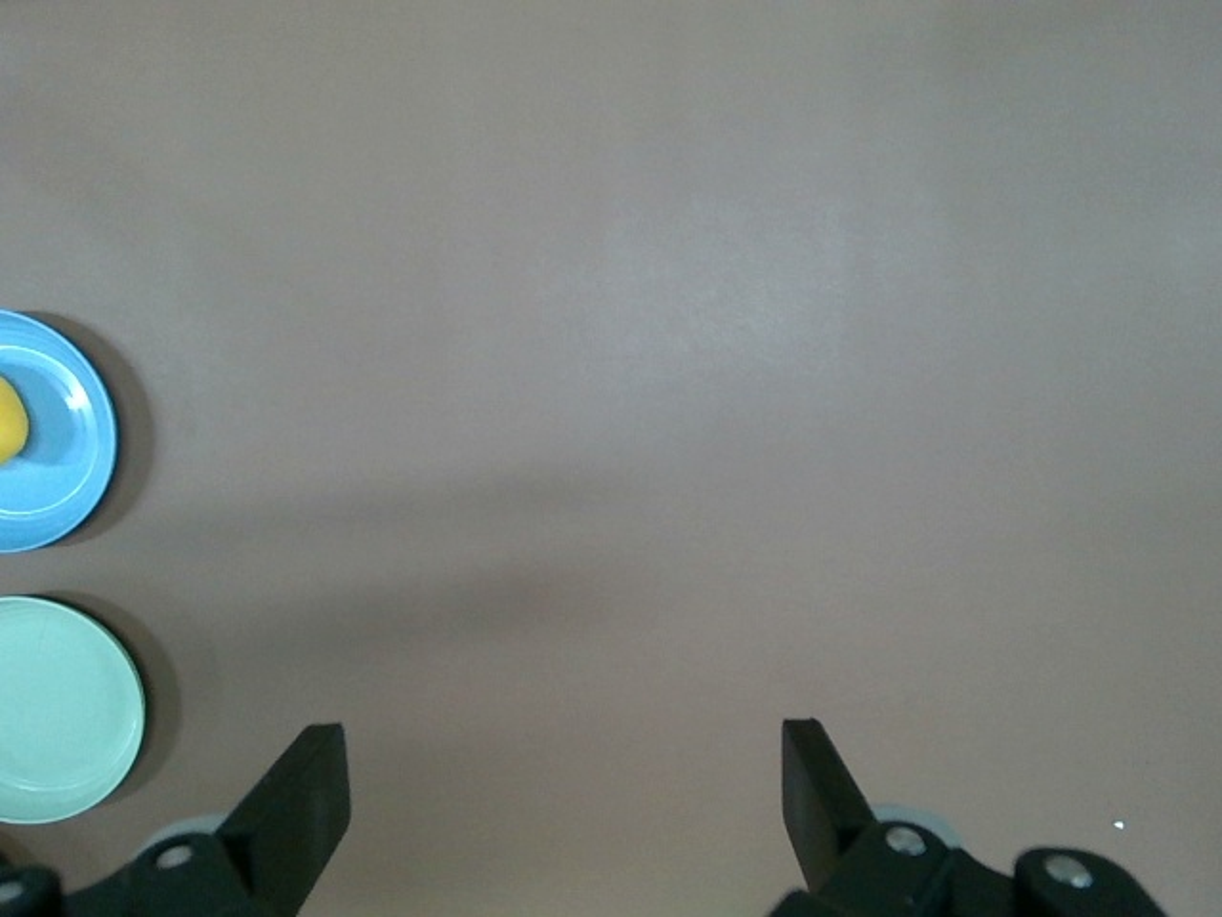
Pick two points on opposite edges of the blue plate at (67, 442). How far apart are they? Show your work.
Physical span ≈ 16.9 cm
Edge pixels: (59, 333), (59, 539)
Span in pixels = 539 - 333 = 206 px
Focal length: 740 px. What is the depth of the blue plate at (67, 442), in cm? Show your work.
Distance from the camera = focal length × physical span / span in pixels = 740 × 16.9 / 206 = 60.7 cm
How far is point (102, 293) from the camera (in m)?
0.60
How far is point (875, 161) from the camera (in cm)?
58.5
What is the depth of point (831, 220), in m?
0.59
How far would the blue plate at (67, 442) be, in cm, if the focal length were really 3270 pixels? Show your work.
Distance from the camera = focal length × physical span / span in pixels = 3270 × 16.9 / 206 = 268.3 cm
